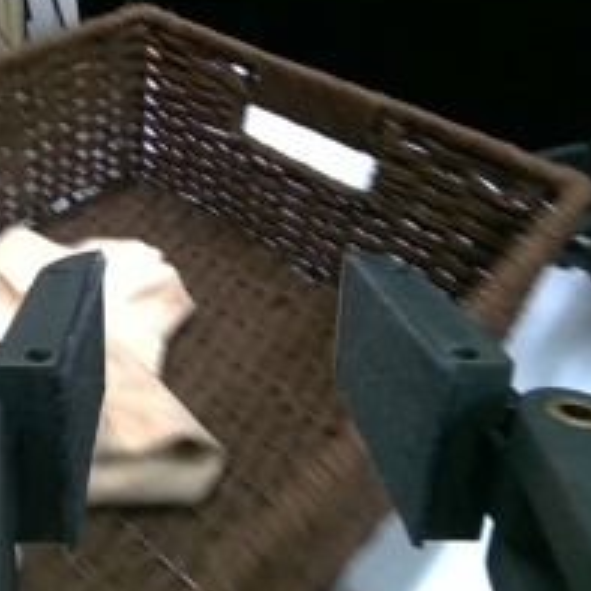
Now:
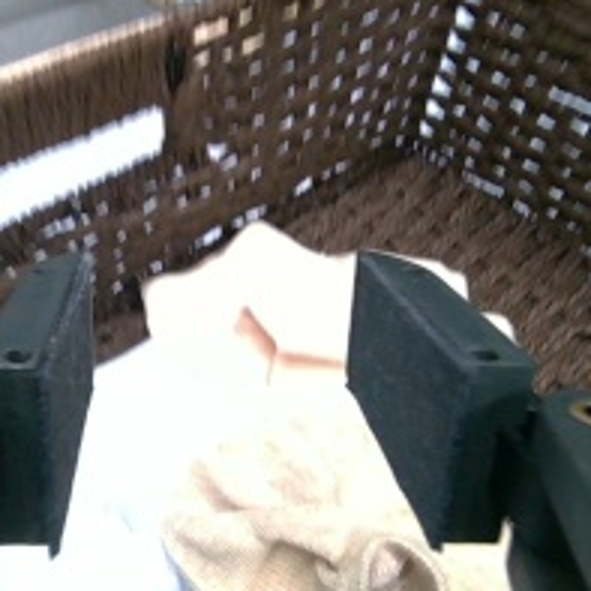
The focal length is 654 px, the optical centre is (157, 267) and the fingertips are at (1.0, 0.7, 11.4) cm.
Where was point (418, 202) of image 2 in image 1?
[142, 210]
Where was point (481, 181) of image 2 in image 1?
[186, 194]
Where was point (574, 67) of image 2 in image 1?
[211, 109]
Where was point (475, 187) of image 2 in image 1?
[184, 199]
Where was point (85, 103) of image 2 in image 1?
out of view
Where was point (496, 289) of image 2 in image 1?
[190, 260]
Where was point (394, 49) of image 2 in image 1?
[105, 105]
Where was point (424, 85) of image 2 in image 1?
[138, 131]
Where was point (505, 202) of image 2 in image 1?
[202, 206]
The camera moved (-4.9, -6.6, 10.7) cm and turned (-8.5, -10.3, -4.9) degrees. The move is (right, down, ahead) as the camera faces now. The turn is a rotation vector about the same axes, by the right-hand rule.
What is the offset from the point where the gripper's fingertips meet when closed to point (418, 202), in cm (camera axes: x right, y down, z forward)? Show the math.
Same point in image 1: (142, 210)
Lens distortion: small
Without the rotation = (142, 210) rotated by (8.5, 10.3, 4.9) degrees = (271, 113)
Shift in x = 271 - 418 = -147 px
Pixels from centre = 271 - 157 = 114 px
Depth = (focal length * move right - pixels from centre * move ahead) / shift = (654 * (-4.9) - 114 * 10.7) / (-147) = (-3204.6 - 1219.8) / (-147) = -4424.4 / (-147) = 30.1 cm
Right of the camera = (x - centre x) * depth / focal length = (418 - 157) * 30.1 / 654 = 12.0 cm
Down from the camera = (y - centre y) * depth / focal length = (202 - 267) * 30.1 / 654 = -3.0 cm
Offset = (right, down, depth) - fingertips = (12.0, -3.0, 30.1) - (1.0, 0.7, 11.4) = (11.0, -3.7, 18.7) cm
Between the fingers? no
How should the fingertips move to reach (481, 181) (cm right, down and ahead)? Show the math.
Same point in image 1: (186, 194)
Lens distortion: small
Without the rotation = (186, 194) rotated by (8.5, 10.3, 4.9) degrees = (320, 98)
Shift in x = 320 - 481 = -161 px
Pixels from centre = 320 - 157 = 163 px
Depth = (focal length * move right - pixels from centre * move ahead) / shift = (654 * (-4.9) - 163 * 10.7) / (-161) = (-3204.6 - 1744.1) / (-161) = -4948.7 / (-161) = 30.7 cm
Right of the camera: about 15.4 cm
Down from the camera: about -4.1 cm
Offset = (right, down, depth) - fingertips = (15.4, -4.1, 30.7) - (1.0, 0.7, 11.4) = (14.4, -4.8, 19.3) cm
Between the fingers? no
